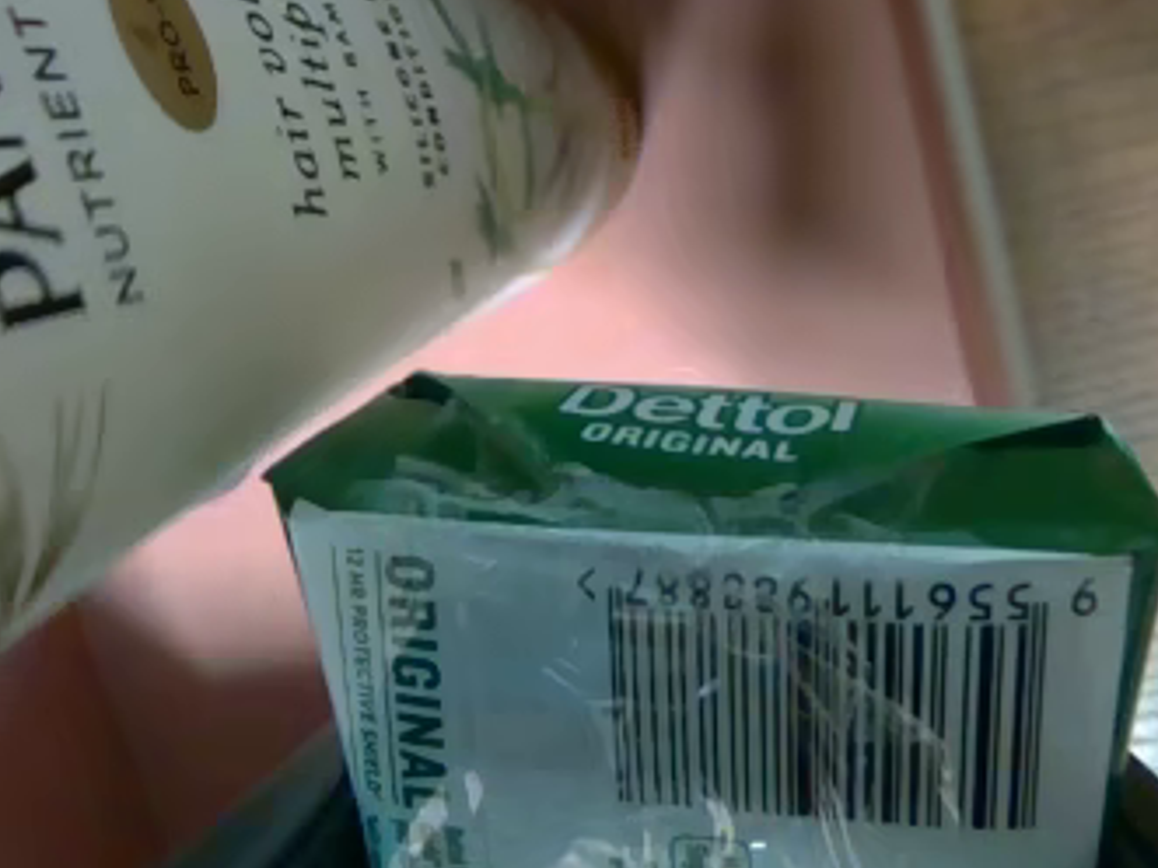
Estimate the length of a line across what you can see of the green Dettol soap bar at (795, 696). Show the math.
Real size ≈ 4.9 cm
Opposite edges: (334, 696), (1131, 696)
Size in the image = 1131 − 334 = 797 px
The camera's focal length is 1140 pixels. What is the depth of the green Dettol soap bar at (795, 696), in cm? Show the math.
Distance from the camera = focal length × real size ÷ size in the image = 1140 × 4.9 ÷ 797 = 7.0 cm
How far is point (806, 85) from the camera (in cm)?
19.3
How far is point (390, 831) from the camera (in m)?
0.077
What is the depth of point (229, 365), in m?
0.078
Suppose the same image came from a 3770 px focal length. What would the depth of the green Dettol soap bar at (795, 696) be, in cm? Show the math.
Distance from the camera = focal length × real size ÷ size in the image = 3770 × 4.9 ÷ 797 = 23.2 cm
